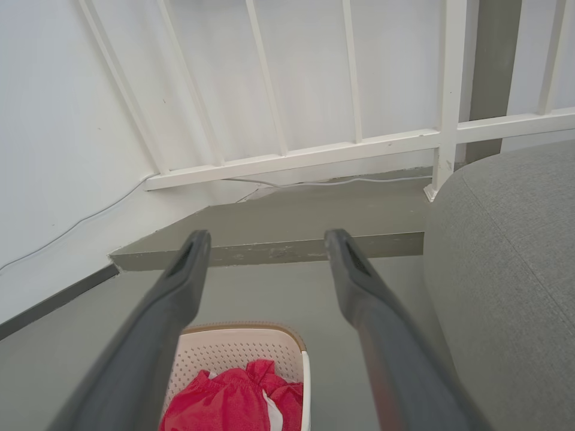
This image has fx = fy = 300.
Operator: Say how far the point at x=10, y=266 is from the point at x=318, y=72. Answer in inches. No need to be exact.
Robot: 41
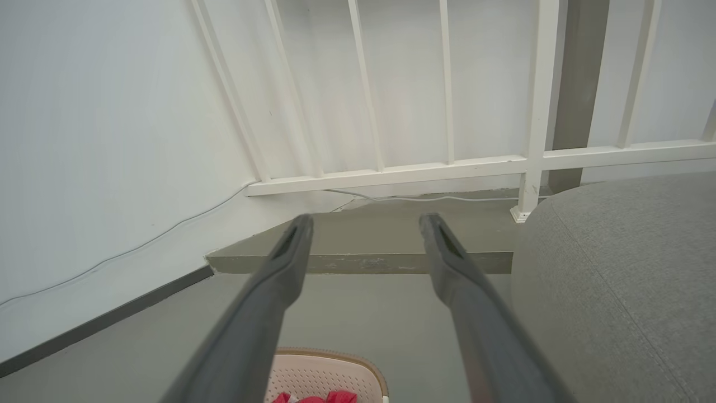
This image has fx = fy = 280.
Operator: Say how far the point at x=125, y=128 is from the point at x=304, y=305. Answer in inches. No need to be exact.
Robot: 26
